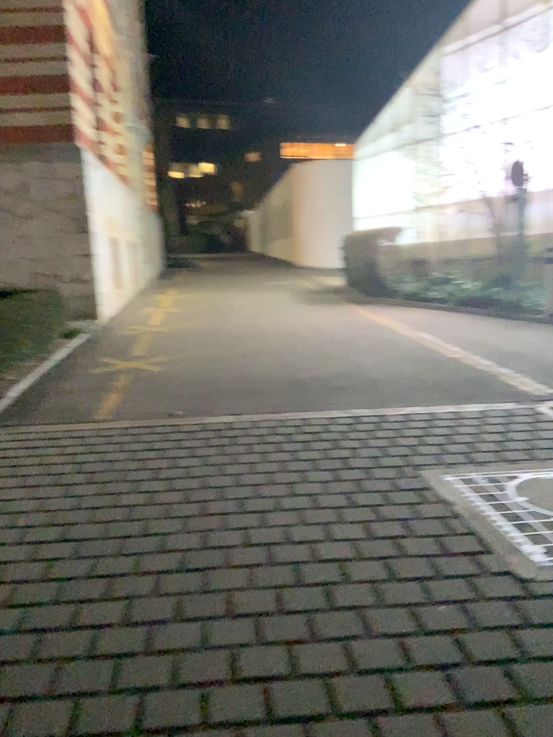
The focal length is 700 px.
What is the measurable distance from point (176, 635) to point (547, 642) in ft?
4.32

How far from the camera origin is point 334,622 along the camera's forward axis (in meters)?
2.61

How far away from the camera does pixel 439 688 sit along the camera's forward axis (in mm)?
2222

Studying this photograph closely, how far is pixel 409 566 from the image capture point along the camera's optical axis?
3.04 m

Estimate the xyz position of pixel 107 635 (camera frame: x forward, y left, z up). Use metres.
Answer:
(2.54, 0.62, -0.98)

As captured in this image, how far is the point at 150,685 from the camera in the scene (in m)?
2.25

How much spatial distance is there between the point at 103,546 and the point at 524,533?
1.98 m

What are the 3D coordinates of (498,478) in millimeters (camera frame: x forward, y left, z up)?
(4057, -1278, -634)

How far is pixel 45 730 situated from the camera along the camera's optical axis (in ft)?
6.71

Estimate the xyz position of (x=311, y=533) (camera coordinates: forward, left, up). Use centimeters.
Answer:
(340, -17, -80)

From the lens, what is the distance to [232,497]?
12.7 feet

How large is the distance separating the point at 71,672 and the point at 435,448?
2943mm

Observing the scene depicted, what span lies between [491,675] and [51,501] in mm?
2496

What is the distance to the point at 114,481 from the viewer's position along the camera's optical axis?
4133mm

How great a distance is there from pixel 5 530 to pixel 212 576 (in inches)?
46.4

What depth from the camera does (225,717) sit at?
2.09 metres

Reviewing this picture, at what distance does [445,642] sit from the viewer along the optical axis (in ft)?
8.11
